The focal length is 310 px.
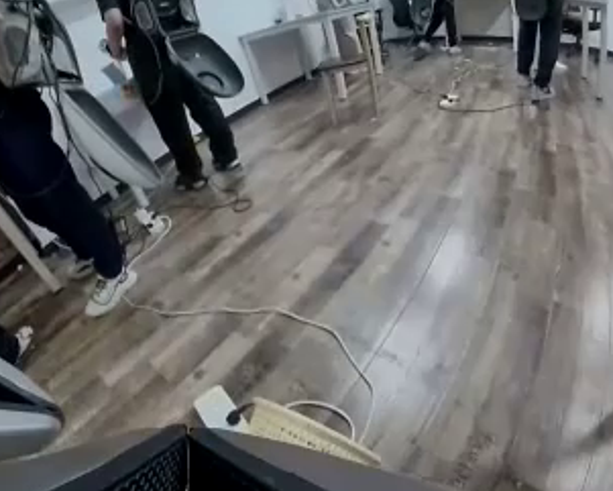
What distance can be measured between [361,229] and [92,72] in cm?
203.3

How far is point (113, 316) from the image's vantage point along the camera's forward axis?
103.8 centimetres

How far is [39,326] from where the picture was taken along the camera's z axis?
1022 millimetres

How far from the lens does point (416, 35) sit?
4.503 m

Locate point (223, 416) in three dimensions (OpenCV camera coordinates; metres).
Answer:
(-0.186, 0.430, 0.679)

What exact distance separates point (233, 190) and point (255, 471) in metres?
1.724

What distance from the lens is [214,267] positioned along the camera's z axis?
1.200 m

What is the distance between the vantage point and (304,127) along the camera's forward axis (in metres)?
2.312

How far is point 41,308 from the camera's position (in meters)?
1.118

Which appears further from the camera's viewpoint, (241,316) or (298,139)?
(298,139)

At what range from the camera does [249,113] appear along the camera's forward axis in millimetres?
2949

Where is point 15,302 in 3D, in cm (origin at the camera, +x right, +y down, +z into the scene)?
(-161.1, 30.6, 117.9)

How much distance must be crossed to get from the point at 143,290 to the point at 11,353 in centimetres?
65.0

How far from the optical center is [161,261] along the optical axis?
4.225ft

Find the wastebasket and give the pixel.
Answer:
(318,430)

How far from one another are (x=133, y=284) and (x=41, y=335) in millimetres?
512

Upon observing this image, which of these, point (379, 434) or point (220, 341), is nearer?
point (379, 434)

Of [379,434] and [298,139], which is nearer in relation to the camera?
[379,434]
